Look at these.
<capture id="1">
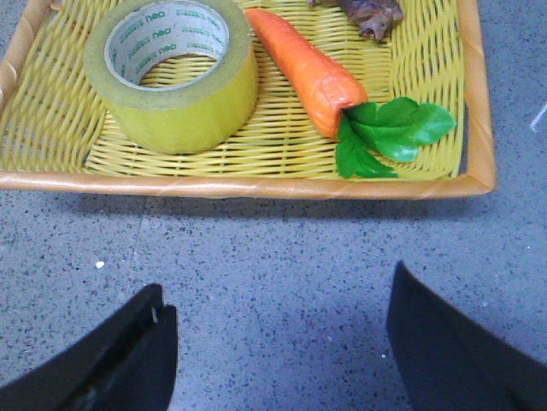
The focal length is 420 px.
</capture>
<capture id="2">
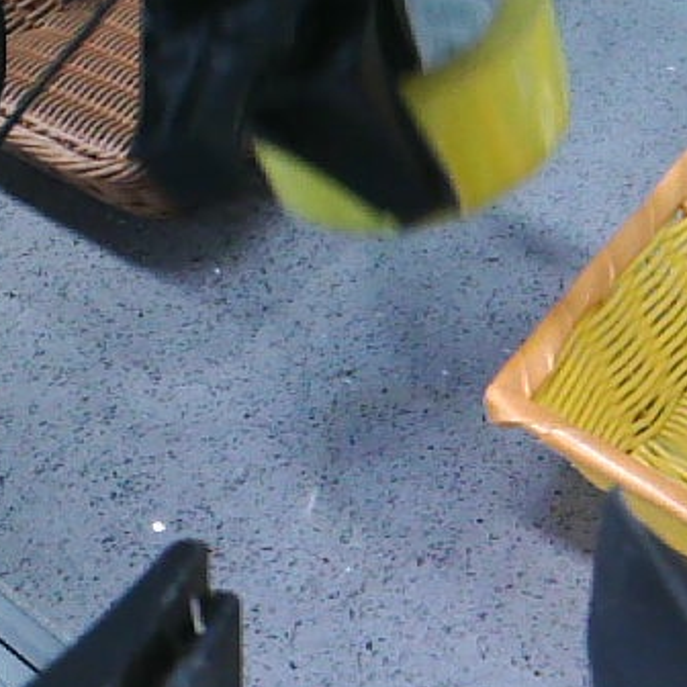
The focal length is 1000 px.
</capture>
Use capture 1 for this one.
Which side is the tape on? left
